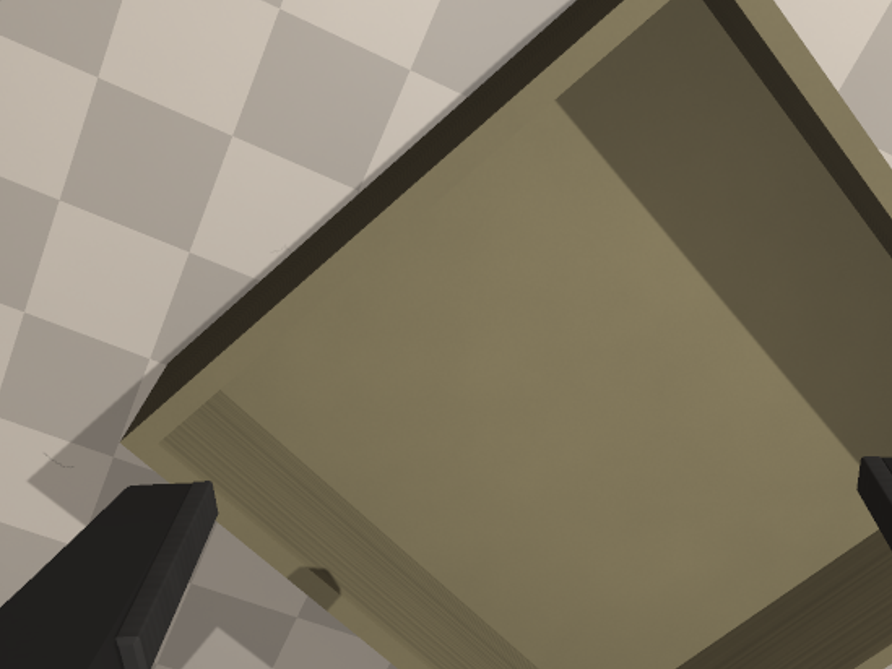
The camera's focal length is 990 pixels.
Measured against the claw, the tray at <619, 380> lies right.
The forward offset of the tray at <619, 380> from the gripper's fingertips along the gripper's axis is 115 mm.
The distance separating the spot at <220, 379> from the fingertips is 101 mm.
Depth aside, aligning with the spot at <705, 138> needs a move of 40 mm right and 10 mm up.
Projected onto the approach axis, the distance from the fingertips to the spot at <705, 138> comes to 117 mm.
